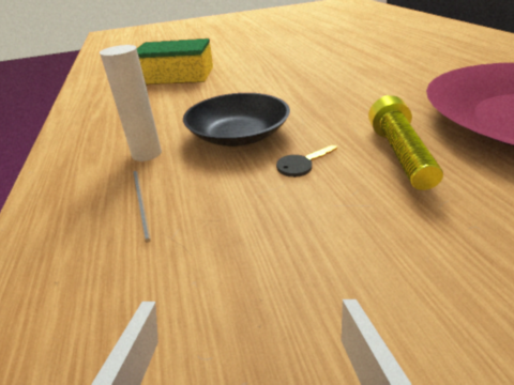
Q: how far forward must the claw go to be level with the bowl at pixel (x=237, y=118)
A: Roughly 24 centimeters ahead of the tips.
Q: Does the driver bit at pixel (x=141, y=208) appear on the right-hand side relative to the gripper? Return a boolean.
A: false
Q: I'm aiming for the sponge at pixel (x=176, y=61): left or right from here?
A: Left, I think.
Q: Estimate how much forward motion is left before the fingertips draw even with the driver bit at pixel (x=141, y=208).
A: Around 12 centimeters to go.
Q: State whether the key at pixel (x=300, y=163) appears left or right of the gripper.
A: right
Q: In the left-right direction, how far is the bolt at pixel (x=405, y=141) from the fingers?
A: My estimate is 11 centimeters to the right.
